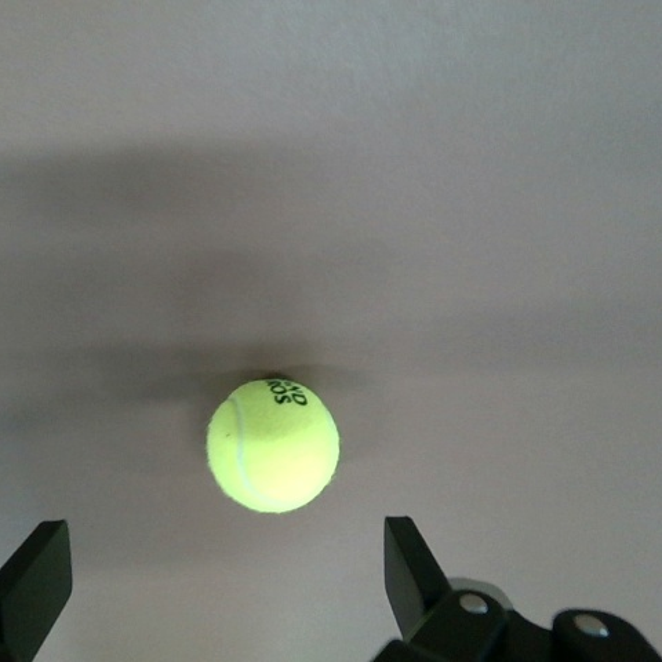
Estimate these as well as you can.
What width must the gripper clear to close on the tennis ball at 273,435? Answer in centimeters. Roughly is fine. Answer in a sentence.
For the tennis ball at 273,435, the width is 7 cm.
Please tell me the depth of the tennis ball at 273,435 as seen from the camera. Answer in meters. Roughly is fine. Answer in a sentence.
From the viewpoint of this photo, the tennis ball at 273,435 is 0.26 m away.
